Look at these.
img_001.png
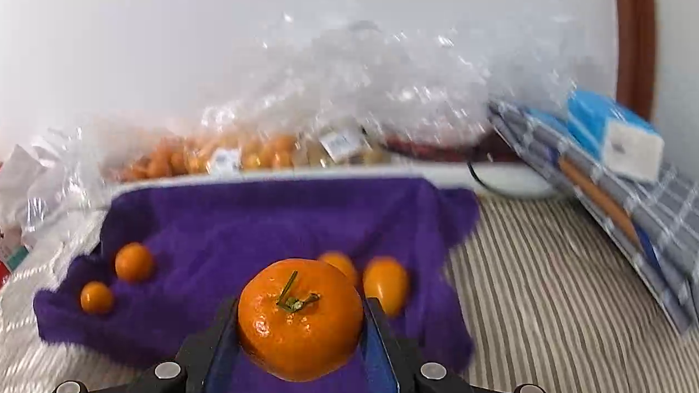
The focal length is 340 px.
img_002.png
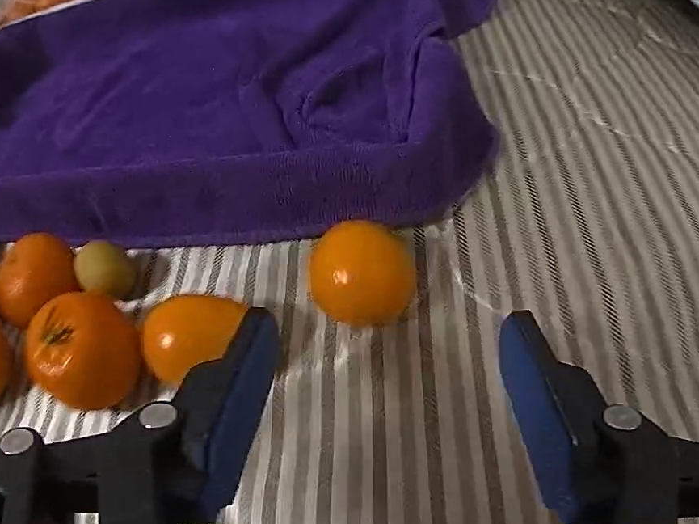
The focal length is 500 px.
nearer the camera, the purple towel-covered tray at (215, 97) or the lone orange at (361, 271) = lone orange
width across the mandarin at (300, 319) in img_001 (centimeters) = 4
